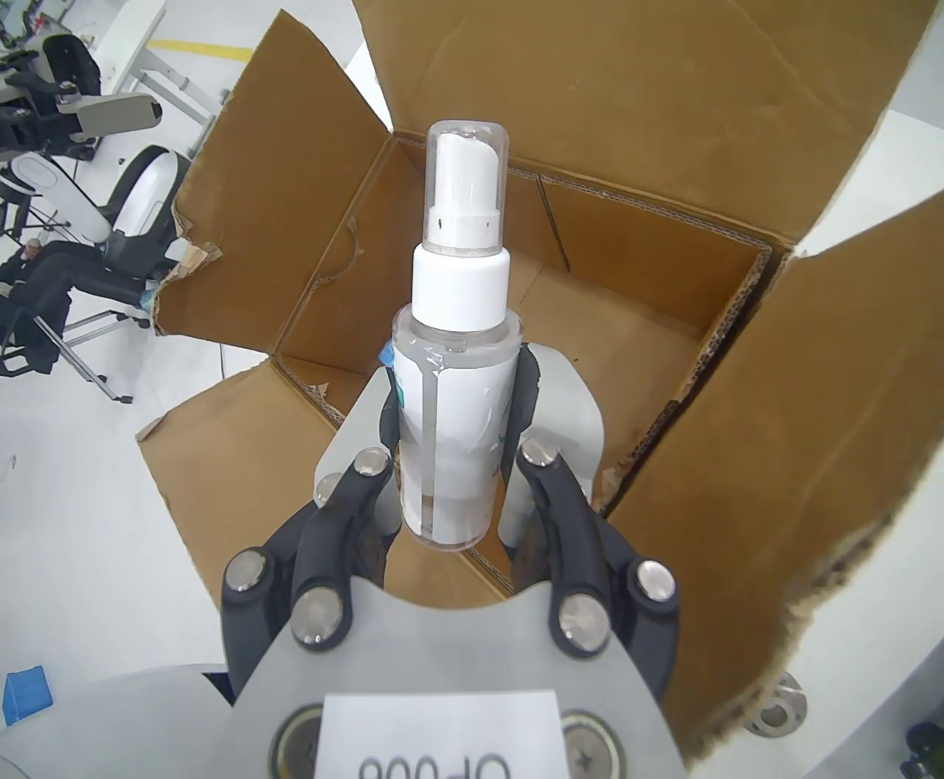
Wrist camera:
the spray bottle max extent = 0.14 meters
the spray bottle grip opening = 0.04 meters
nearer of the box near (680, 142) and the spray bottle = the spray bottle
the round metal flange near (782, 715) camera range = 0.23 meters
